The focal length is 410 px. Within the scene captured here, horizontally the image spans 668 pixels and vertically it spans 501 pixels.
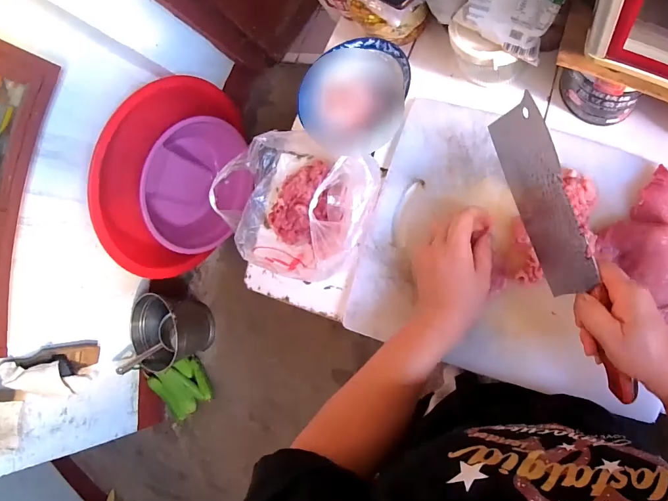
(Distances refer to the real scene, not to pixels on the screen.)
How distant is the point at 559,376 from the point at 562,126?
30.1 centimetres

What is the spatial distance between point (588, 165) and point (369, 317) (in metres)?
0.317

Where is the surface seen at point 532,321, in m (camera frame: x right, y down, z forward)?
(0.209, 0.075, 0.387)

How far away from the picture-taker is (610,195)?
373 millimetres

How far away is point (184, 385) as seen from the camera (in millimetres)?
1610

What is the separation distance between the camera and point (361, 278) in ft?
1.575

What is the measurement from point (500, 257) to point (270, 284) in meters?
0.305

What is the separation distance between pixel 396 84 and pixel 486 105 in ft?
0.379

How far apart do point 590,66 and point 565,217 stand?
0.149 metres

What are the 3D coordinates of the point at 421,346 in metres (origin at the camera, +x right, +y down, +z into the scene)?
(0.082, 0.092, 0.374)

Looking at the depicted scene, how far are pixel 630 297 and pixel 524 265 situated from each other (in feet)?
0.473

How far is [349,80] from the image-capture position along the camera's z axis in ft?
1.623

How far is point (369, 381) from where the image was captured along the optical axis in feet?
1.236

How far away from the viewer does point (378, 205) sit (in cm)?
48.0

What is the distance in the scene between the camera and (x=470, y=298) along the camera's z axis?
1.205 feet

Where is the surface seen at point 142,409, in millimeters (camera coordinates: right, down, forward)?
(-1015, 734, 1755)

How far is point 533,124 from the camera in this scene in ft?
1.005

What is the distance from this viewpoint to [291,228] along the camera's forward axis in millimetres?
513
